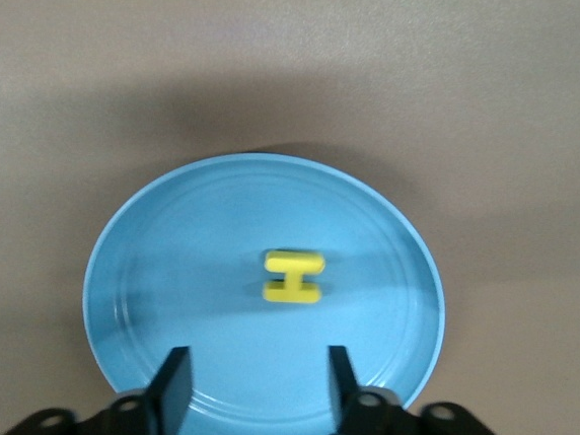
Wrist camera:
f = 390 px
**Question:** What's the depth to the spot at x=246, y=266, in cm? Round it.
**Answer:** 23 centimeters

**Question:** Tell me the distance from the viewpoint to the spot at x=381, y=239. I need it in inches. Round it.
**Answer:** 8 inches

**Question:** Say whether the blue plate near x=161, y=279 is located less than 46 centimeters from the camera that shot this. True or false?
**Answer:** true

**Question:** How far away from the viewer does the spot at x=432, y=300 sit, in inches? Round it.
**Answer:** 8 inches

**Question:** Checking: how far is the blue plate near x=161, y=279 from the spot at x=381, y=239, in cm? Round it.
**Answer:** 13 centimeters

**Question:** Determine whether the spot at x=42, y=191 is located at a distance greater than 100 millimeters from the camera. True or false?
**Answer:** true

